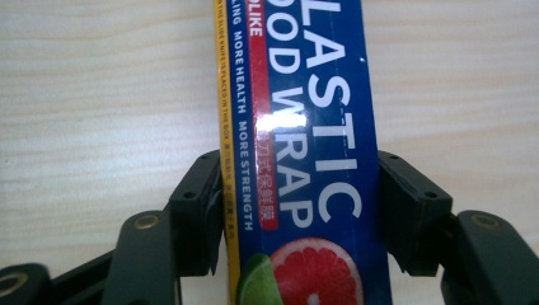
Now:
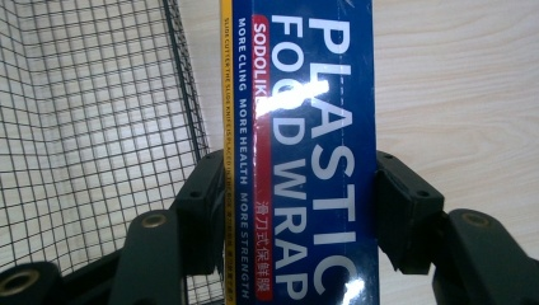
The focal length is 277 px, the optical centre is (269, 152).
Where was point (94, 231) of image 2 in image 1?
out of view
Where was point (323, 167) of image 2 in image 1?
moved
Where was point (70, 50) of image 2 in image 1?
out of view
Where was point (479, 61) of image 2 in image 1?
out of view
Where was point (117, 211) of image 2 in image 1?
out of view
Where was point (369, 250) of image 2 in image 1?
on the gripper
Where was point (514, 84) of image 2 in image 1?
out of view
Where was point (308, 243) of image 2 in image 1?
moved
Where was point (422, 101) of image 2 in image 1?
[443, 126]
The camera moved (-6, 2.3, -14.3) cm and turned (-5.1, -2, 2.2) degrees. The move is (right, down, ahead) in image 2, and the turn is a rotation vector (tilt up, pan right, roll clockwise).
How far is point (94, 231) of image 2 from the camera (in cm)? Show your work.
In image 1: out of view, so can't triangulate
Estimated depth ≈ 26.1 cm
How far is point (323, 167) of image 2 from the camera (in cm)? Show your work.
In image 1: it moved, so can't triangulate
Estimated depth ≈ 8.4 cm
